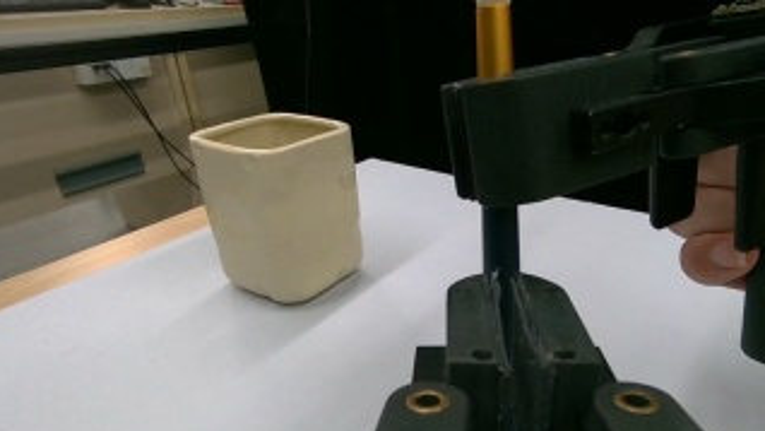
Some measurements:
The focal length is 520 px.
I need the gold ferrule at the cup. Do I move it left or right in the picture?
left
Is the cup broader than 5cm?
yes
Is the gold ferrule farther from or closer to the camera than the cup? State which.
closer
